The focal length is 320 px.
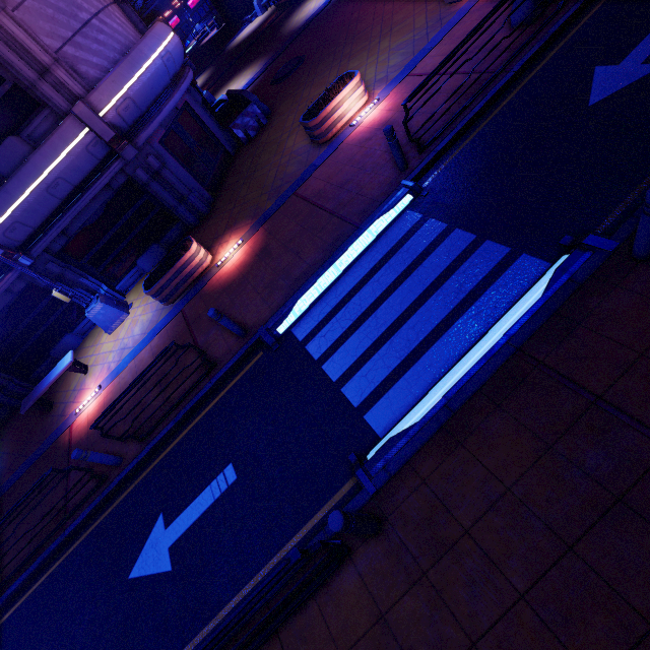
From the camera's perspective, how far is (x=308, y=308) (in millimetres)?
7371

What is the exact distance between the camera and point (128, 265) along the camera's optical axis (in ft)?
42.3

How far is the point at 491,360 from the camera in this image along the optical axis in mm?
4613

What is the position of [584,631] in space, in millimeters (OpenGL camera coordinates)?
(2405, -2838, -3012)

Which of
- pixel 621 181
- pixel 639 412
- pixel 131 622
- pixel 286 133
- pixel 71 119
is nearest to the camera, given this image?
pixel 639 412

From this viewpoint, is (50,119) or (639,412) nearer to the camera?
(639,412)

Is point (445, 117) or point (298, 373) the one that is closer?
point (298, 373)

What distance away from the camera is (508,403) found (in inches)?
167

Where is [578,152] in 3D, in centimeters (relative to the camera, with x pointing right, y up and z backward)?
(449, 305, -575)

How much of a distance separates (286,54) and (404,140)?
15.3 metres

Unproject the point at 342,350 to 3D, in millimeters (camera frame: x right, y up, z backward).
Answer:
(345, -503, -6312)

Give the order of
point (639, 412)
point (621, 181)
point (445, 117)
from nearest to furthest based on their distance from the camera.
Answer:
point (639, 412), point (621, 181), point (445, 117)

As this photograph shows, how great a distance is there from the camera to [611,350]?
12.9 ft

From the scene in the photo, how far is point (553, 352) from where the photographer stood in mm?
4258

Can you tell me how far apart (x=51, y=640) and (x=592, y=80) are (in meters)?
15.5

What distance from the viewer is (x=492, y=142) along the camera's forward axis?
697cm

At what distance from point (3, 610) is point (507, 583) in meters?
11.3

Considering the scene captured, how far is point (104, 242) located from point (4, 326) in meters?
4.69

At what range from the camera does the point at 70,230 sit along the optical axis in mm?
11266

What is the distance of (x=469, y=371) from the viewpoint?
468cm

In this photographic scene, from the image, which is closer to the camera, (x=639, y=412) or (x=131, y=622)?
(x=639, y=412)

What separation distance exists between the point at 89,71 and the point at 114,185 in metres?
3.12

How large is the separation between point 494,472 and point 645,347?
2279 millimetres
